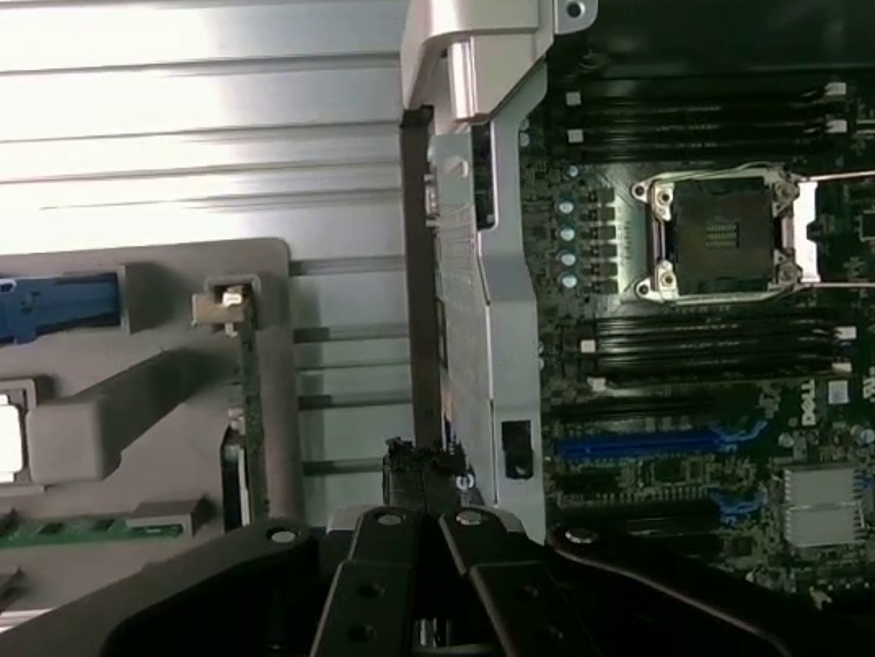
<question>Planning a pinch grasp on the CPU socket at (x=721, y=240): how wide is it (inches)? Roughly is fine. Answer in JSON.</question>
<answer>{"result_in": 3}</answer>
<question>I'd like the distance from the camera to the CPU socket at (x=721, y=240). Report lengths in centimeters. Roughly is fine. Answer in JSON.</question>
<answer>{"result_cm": 36}</answer>
